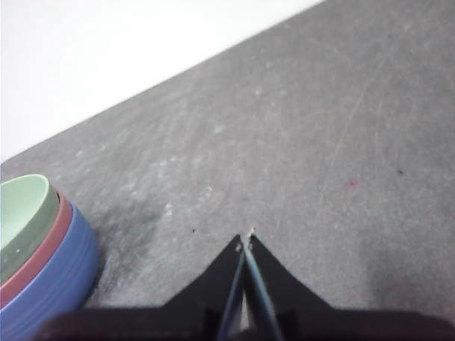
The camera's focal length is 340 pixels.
The lateral and vertical move bringing the gripper in line with the blue bowl near (60, 287) is 0.160 m left and 0.123 m down.
To be in line with the red bowl near (13, 285), the fingertips should slide 0.179 m left.
From where the picture was taken, the blue bowl near (60, 287) is about 0.295 m away.
